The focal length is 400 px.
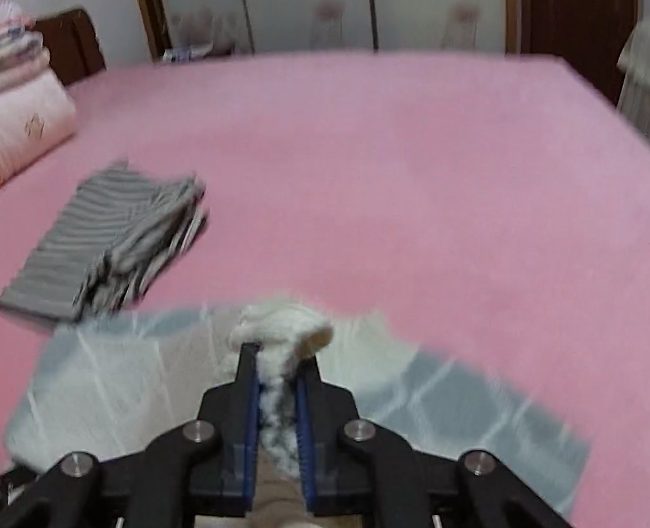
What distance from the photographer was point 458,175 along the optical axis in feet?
1.826

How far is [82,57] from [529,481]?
205.9 centimetres

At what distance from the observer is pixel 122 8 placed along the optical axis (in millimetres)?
1690

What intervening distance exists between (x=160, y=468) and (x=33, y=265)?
52.2 centimetres

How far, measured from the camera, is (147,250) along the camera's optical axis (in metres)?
0.438

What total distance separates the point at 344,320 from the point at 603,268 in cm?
31.5

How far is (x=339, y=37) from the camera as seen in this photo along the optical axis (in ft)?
5.974

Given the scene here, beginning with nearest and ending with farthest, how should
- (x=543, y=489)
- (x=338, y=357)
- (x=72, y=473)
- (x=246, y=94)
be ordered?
(x=72, y=473) → (x=543, y=489) → (x=338, y=357) → (x=246, y=94)

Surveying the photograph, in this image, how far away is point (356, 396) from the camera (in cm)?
30.8

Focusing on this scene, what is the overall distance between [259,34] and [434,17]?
95.1 centimetres

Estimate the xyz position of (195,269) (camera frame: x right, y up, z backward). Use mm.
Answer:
(-152, -7, -450)

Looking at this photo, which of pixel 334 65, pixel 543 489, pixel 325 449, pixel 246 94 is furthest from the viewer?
pixel 334 65

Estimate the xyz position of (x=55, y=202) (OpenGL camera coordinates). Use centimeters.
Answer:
(-51.5, 11.6, -62.5)

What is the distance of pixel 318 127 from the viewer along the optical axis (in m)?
0.743

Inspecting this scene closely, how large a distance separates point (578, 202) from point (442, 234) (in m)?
0.232

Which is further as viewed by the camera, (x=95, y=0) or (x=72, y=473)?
(x=95, y=0)

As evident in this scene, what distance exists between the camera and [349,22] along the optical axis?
1754 millimetres

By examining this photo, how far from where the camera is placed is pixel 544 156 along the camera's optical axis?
58.4cm

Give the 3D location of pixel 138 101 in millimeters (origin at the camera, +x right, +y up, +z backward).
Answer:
(-600, 534, -1109)

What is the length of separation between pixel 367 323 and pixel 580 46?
2719mm

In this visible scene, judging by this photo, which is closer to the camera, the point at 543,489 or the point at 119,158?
the point at 543,489

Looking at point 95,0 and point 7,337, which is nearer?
point 7,337

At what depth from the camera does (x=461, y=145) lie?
635 mm
